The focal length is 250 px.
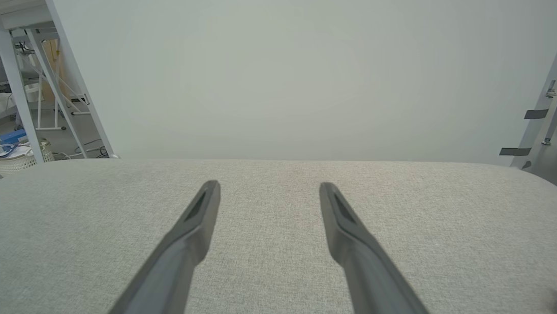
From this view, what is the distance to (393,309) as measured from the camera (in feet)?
0.19

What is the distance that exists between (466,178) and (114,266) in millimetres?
490

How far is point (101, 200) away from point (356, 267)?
0.42 metres

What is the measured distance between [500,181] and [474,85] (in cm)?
28.3

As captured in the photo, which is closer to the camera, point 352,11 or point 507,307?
point 507,307

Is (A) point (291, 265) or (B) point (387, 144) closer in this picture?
(A) point (291, 265)

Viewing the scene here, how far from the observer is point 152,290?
60 millimetres

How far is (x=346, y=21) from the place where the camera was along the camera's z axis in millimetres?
546

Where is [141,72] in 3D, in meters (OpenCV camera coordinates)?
(-0.385, -0.237, 0.675)

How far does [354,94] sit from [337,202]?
22.45 inches

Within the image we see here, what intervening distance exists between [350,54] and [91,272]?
60.4 cm

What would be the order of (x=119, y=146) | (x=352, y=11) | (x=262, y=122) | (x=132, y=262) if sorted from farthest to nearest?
1. (x=119, y=146)
2. (x=262, y=122)
3. (x=352, y=11)
4. (x=132, y=262)

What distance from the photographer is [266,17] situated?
56.4 cm

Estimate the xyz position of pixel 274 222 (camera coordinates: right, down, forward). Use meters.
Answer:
(-0.005, 0.080, 0.304)

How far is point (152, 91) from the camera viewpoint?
0.70 meters

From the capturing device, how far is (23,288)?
23.2 cm

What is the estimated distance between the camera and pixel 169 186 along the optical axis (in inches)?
15.45

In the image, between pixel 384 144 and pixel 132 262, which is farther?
pixel 384 144

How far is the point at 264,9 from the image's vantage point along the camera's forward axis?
55.8cm

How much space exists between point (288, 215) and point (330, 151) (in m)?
0.41

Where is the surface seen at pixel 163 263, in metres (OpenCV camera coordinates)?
(-0.032, 0.030, 0.067)

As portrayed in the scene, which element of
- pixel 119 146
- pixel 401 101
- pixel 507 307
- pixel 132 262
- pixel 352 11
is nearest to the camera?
pixel 507 307

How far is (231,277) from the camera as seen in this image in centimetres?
23.8
